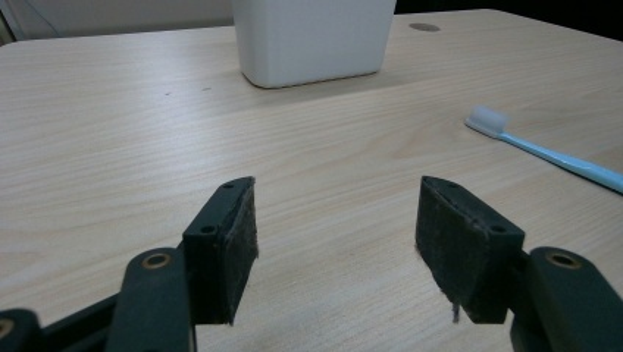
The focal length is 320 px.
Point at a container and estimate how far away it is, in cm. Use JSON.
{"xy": [310, 40], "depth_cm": 27.4}
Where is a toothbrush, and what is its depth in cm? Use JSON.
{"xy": [487, 121], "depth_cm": 24.9}
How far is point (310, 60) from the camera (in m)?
0.287
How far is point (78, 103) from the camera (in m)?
0.251
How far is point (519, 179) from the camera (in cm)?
20.6
